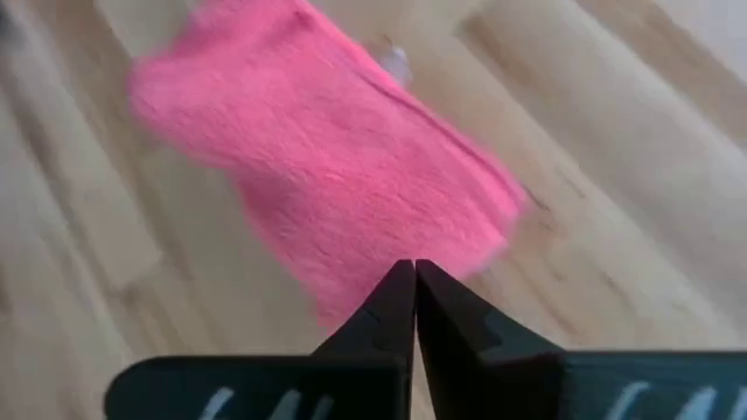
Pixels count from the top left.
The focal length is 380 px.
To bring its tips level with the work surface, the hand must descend 5.2 centimetres.
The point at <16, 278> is 0.0 centimetres above the work surface.
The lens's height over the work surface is 16.2 centimetres.
